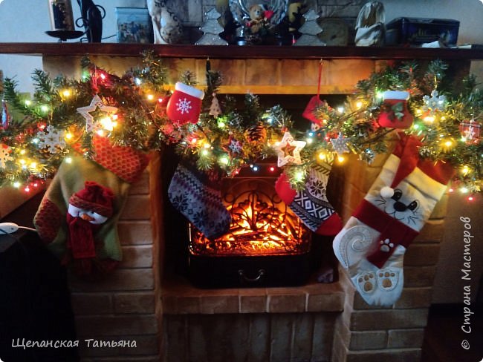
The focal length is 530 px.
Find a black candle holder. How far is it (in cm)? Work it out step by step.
Pixel: (65, 34)
Endpoints: (45, 33), (82, 34)
Size in the image = √((82 − 45)² + (34 − 33)²) = 37 px
True size ≈ 10.2 cm
Distance from the camera = focal length × true size ÷ size in the image = 530 × 10.2 ÷ 37 = 146.1 cm
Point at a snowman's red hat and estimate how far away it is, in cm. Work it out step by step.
Pixel: (93, 199)
Endpoints: (73, 194), (111, 203)
Size in the image = √((111 − 73)² + (203 − 194)²) = 39 px
True size ≈ 10.2 cm
Distance from the camera = focal length × true size ÷ size in the image = 530 × 10.2 ÷ 39 = 138.6 cm
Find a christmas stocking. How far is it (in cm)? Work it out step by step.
Pixel: (391, 221)
Endpoints: (360, 291), (419, 142)
Size in the image = √((419 − 360)² + (291 − 142)²) = 160 px
True size ≈ 43.2 cm
Distance from the camera = focal length × true size ÷ size in the image = 530 × 43.2 ÷ 160 = 143.1 cm
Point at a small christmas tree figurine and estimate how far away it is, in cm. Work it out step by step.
Pixel: (211, 30)
Endpoints: (210, 44), (213, 8)
Size in the image = √((213 − 210)² + (44 − 8)²) = 36 px
True size ≈ 10.1 cm
Distance from the camera = focal length × true size ÷ size in the image = 530 × 10.1 ÷ 36 = 148.7 cm
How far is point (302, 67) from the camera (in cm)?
147.0
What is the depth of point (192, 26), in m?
1.593
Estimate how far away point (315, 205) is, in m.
1.462
